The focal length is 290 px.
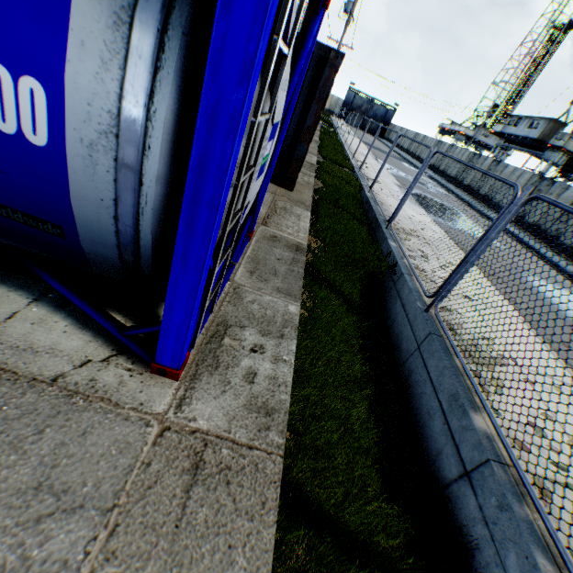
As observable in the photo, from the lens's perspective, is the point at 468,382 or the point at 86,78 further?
the point at 468,382

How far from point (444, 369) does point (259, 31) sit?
4083 millimetres

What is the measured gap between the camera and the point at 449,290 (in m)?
4.55

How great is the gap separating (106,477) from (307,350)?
262 cm

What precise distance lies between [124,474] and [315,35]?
440cm

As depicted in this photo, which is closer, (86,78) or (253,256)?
(86,78)

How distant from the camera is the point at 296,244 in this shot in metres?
5.20

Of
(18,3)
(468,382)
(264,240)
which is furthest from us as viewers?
(264,240)

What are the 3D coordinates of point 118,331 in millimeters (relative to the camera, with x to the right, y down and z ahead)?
(-1319, 359, 2309)

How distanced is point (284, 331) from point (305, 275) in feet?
7.33

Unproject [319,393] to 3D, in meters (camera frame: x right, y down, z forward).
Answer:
(0.39, 1.28, 3.49)

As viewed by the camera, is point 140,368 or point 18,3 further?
point 140,368

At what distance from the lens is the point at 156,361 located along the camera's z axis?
2250 millimetres

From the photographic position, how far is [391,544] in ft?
7.94

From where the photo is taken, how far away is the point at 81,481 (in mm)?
1650

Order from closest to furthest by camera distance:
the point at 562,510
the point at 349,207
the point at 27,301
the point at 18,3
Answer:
1. the point at 18,3
2. the point at 27,301
3. the point at 562,510
4. the point at 349,207

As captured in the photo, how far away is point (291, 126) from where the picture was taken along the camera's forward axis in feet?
22.7

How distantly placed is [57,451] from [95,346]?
0.80 meters

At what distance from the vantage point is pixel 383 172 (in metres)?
18.2

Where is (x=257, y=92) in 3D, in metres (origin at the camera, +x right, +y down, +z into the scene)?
(-0.18, -1.23, 1.87)

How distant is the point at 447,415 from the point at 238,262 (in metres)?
3.28

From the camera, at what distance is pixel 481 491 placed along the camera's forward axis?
2.82m

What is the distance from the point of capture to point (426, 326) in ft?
15.1
